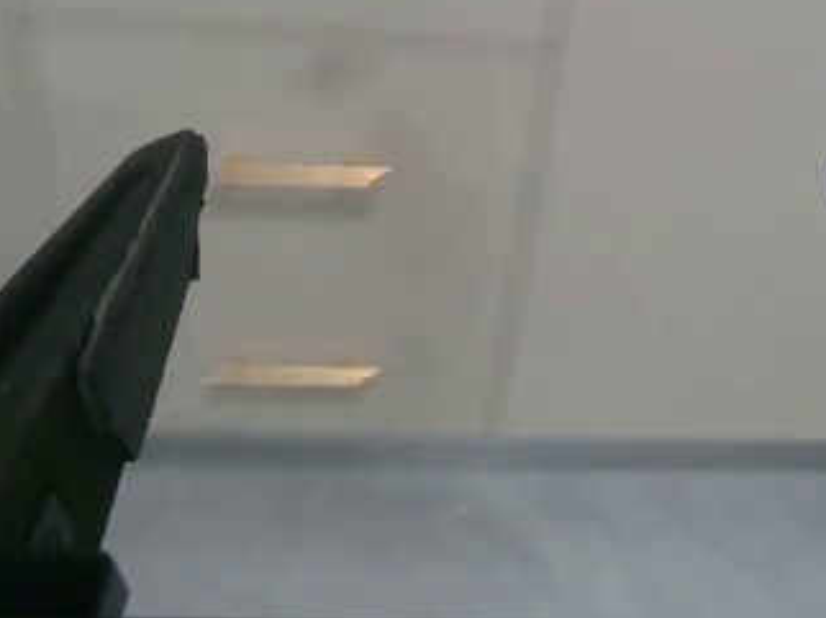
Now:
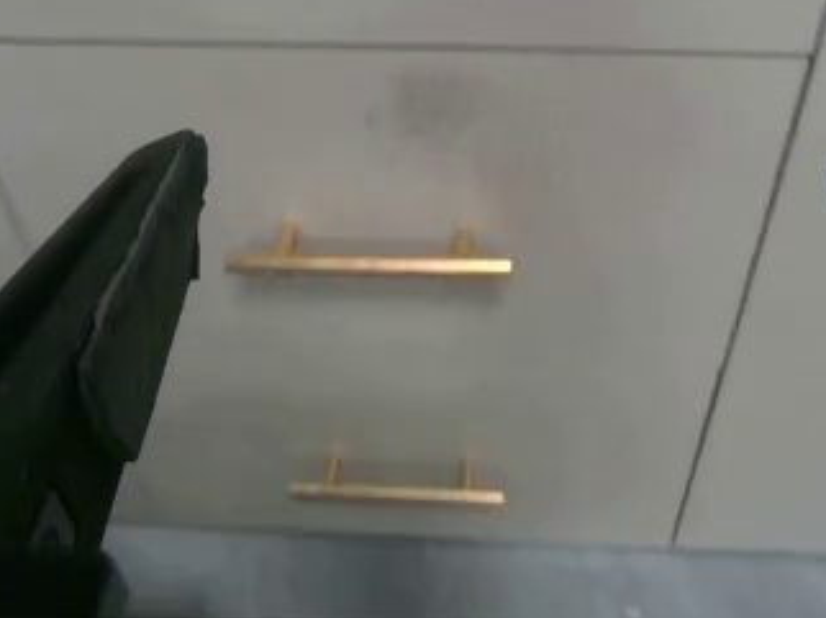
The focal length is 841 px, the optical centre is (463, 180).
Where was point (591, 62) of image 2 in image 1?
[433, 38]
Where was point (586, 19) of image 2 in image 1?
[430, 7]
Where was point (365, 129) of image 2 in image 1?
[280, 79]
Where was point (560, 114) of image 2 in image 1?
[412, 74]
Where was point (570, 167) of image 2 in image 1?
[418, 116]
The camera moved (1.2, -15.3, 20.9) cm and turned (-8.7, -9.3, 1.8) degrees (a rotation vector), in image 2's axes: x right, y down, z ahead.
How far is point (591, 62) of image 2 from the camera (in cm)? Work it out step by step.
Same point in image 1: (433, 38)
Lens distortion: small
Without the rotation = (433, 38) rotated by (8.7, 9.3, -1.8) degrees = (565, -101)
Parallax in y = -101 - 62 = -163 px
Pixels from centre = -101 - 180 = -281 px
Depth = (focal length × move down - pixels from centre × move ahead) / parallax = (841 × (-15.3) - (-281) × 20.9) / (-163) = (-12867.3 - (-5872.9)) / (-163) = -6994.4 / (-163) = 42.9 cm
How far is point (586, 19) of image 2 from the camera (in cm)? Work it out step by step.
Same point in image 1: (430, 7)
Lens distortion: small
Without the rotation = (430, 7) rotated by (8.7, 9.3, -1.8) degrees = (561, -134)
Parallax in y = -134 - 19 = -153 px
Pixels from centre = -134 - 180 = -314 px
Depth = (focal length × move down - pixels from centre × move ahead) / parallax = (841 × (-15.3) - (-314) × 20.9) / (-153) = (-12867.3 - (-6562.6)) / (-153) = -6304.7 / (-153) = 41.2 cm
